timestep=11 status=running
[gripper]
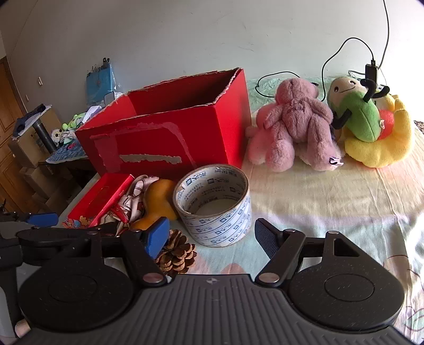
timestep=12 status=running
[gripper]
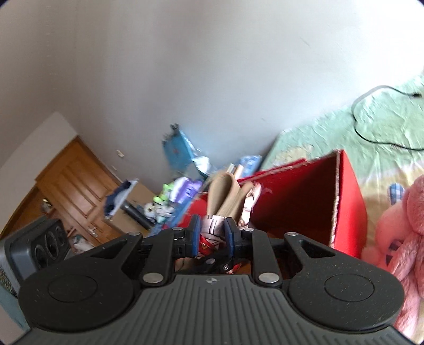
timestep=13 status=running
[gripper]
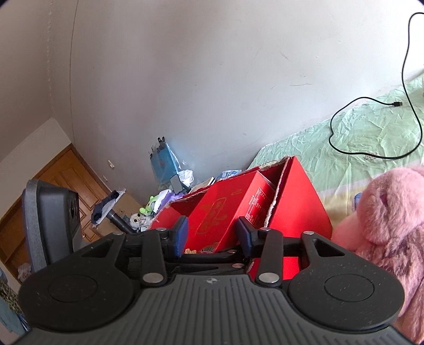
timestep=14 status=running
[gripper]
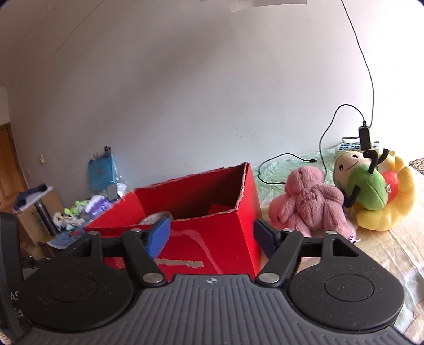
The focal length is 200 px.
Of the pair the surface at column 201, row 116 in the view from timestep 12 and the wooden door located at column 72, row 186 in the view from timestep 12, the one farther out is the wooden door located at column 72, row 186 in the view from timestep 12.
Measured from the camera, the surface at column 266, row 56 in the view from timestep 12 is 49.0 centimetres away.
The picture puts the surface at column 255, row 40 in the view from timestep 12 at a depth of 46.8 centimetres.
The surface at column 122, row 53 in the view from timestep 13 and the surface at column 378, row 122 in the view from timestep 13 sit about 99.7 centimetres from each other.
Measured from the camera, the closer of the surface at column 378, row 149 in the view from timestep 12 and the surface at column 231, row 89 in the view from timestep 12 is the surface at column 378, row 149 in the view from timestep 12.
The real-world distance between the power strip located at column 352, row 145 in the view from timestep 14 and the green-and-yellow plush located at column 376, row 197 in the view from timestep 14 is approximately 40.7 centimetres.
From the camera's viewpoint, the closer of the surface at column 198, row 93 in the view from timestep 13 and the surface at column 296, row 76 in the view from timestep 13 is the surface at column 296, row 76 in the view from timestep 13.
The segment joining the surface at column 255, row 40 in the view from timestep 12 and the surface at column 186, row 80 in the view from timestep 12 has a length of 33.8 centimetres.
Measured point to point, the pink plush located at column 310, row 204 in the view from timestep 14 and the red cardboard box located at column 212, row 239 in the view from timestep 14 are 14.0 centimetres apart.
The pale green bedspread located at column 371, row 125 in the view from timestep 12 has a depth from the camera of 30.3 centimetres.
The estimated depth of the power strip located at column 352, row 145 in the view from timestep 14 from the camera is 52.0 centimetres.
